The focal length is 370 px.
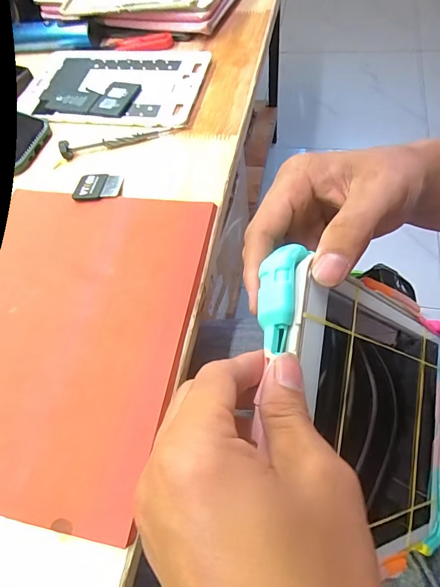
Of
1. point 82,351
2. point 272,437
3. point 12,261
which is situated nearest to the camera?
point 272,437

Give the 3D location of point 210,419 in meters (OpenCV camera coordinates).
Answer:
(-0.003, 0.044, 0.128)

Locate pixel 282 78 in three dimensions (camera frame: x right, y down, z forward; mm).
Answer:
(270, -922, 1580)

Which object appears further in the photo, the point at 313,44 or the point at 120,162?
the point at 313,44

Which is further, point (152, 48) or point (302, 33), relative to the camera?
point (302, 33)

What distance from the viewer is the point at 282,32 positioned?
4.984ft

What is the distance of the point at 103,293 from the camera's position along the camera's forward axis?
0.919 feet

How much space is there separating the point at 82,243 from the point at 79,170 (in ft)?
0.33

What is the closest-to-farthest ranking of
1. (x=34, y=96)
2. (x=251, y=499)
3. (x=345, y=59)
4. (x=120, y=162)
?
(x=251, y=499) < (x=120, y=162) < (x=34, y=96) < (x=345, y=59)

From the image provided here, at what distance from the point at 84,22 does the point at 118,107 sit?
137 mm

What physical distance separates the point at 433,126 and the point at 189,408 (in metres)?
1.71

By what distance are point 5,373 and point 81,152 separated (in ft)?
0.74

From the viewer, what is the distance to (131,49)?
0.43 meters

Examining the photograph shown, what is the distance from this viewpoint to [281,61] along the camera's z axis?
1501 millimetres

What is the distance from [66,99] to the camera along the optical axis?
398 millimetres

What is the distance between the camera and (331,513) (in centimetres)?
10.9

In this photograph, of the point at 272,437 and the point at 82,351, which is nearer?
the point at 272,437

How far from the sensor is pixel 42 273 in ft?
0.96

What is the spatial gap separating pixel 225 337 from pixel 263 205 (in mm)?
210

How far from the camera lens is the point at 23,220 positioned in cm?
32.4

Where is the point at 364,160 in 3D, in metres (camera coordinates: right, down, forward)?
(0.081, -0.074, 0.205)

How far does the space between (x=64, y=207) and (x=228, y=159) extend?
0.16m

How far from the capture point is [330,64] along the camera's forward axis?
1.46m
